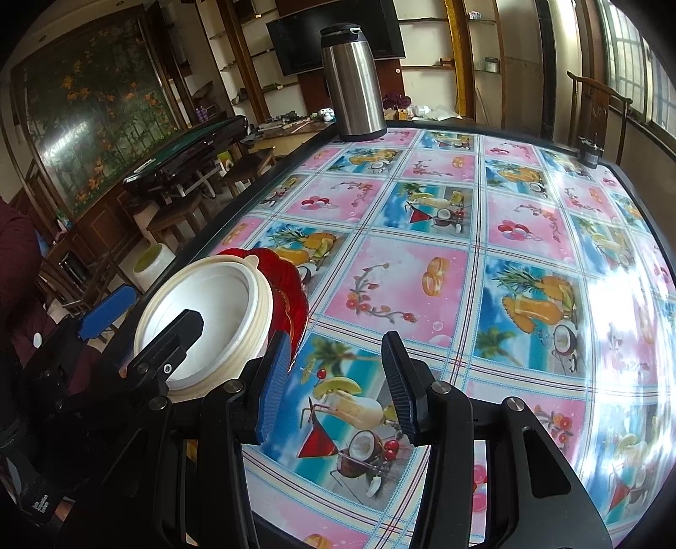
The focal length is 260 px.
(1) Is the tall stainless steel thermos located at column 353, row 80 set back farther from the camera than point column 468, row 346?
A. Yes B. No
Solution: A.
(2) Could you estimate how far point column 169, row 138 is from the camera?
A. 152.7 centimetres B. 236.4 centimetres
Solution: B.
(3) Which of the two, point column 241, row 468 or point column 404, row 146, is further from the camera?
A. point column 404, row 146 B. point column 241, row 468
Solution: A.
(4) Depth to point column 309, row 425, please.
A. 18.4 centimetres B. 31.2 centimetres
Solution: A.
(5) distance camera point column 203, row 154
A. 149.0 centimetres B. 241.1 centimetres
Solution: A.
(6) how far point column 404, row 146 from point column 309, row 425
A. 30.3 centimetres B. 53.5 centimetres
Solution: B.
